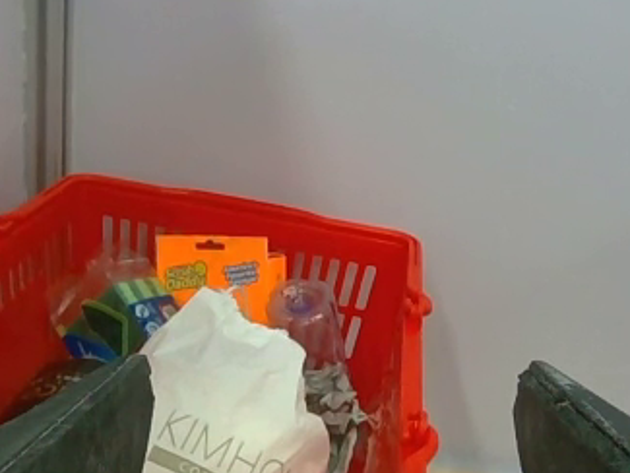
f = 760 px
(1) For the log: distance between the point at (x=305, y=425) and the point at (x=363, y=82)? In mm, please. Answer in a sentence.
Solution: Taking depth into account, the point at (x=305, y=425) and the point at (x=363, y=82) are 325 mm apart.
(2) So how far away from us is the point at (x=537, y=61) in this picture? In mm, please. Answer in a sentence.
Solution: From the lens, the point at (x=537, y=61) is about 618 mm away.
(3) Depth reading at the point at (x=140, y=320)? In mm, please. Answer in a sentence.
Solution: Relative to the camera, the point at (x=140, y=320) sits at a depth of 576 mm.
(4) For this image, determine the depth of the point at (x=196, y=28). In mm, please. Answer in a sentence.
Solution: The range from the camera to the point at (x=196, y=28) is 648 mm.
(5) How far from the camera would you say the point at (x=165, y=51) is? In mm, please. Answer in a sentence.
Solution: The z-distance from the camera to the point at (x=165, y=51) is 659 mm.
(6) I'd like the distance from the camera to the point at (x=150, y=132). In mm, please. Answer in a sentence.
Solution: The point at (x=150, y=132) has a depth from the camera of 687 mm.
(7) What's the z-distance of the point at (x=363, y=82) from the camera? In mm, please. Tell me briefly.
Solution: The camera depth at the point at (x=363, y=82) is 645 mm.
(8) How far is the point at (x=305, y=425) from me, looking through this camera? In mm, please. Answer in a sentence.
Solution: From the lens, the point at (x=305, y=425) is about 426 mm away.
